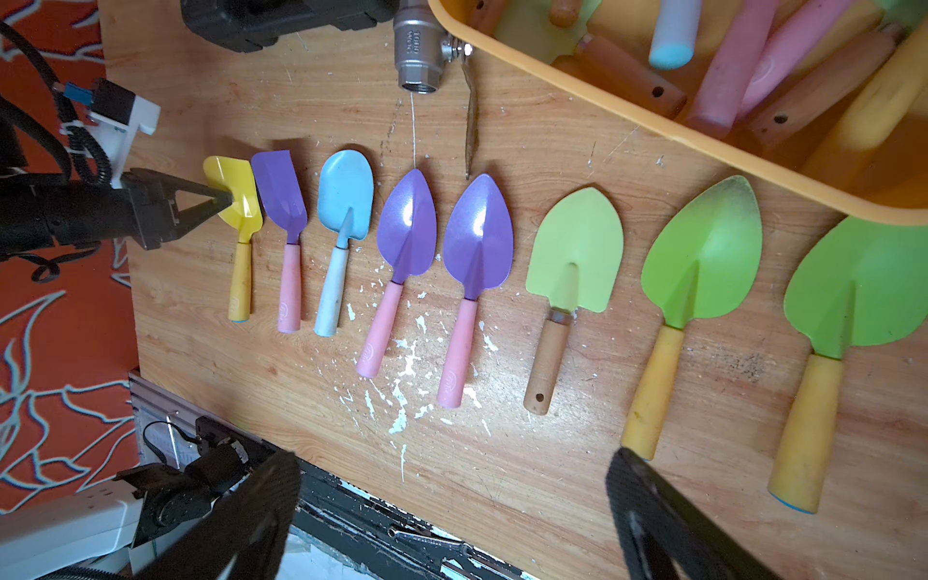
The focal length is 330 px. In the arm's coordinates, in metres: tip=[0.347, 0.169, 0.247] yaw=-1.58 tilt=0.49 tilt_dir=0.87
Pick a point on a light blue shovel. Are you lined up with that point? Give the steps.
Light blue shovel: pixel (346, 178)
Where the gripper would land: (548, 306)
Gap right in the image ≈ -0.221 m
Gap up in the image ≈ 0.115 m
Image right, in the arm's axes = (cos(yaw), sin(yaw)) = (cos(-1.58), sin(-1.58)) = (-0.009, -1.000)
Image up, in the arm's axes = (-sin(yaw), cos(yaw)) = (1.000, -0.009)
Move = gap right · image right + gap up · image up = -0.221 · (-0.009, -1.000) + 0.115 · (1.000, -0.009) = (0.117, 0.220) m
New position = tip + move = (0.347, 0.169) + (0.117, 0.220) = (0.464, 0.389) m
Distance to move = √(0.117² + 0.220²) = 0.249 m
Lined up (within 0.02 m)? 0.249 ≥ 0.02, so no
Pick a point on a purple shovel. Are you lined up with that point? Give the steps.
Purple shovel: pixel (478, 232)
Where the gripper would land: (548, 306)
Gap right in the image ≈ -0.069 m
Gap up in the image ≈ 0.061 m
Image right, in the arm's axes = (cos(yaw), sin(yaw)) = (cos(-1.58), sin(-1.58)) = (-0.009, -1.000)
Image up, in the arm's axes = (-sin(yaw), cos(yaw)) = (1.000, -0.009)
Move = gap right · image right + gap up · image up = -0.069 · (-0.009, -1.000) + 0.061 · (1.000, -0.009) = (0.062, 0.068) m
New position = tip + move = (0.347, 0.169) + (0.062, 0.068) = (0.409, 0.237) m
Distance to move = √(0.062² + 0.068²) = 0.092 m
Lined up (within 0.02 m)? 0.092 ≥ 0.02, so no
